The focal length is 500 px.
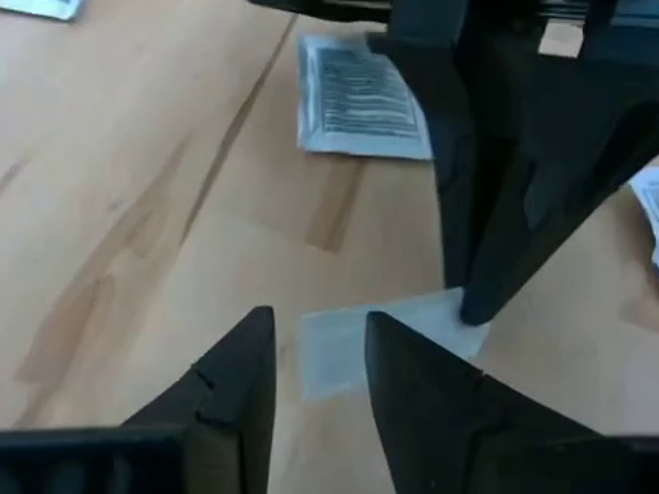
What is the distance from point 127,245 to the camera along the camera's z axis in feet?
0.441

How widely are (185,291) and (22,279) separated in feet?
0.141

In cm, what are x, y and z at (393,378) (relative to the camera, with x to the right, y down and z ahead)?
(1.1, 2.3, 8.8)

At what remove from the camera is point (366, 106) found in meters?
0.176

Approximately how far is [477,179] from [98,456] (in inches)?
4.38

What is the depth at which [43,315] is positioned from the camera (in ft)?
0.395

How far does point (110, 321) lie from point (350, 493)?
73mm

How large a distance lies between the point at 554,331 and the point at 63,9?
0.195 m

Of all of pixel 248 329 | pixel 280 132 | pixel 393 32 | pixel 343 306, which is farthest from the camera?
pixel 280 132

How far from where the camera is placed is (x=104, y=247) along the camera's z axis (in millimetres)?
133

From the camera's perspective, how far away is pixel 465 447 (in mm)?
64

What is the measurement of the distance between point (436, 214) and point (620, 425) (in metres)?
0.077

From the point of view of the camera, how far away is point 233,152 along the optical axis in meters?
0.157

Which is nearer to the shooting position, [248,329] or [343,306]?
[248,329]

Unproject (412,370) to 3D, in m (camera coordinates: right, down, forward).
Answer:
(0.013, 0.020, 0.080)

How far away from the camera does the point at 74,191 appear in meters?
0.138

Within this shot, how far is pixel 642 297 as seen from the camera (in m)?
0.164

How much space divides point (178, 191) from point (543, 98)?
0.324 feet

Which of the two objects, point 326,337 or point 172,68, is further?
point 172,68

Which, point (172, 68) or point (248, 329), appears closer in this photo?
point (248, 329)

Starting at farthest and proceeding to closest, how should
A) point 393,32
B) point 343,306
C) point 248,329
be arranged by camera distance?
point 343,306 → point 393,32 → point 248,329

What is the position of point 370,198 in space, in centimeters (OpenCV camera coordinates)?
(1.3, -1.6, 15.9)

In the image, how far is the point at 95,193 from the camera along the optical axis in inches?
5.48
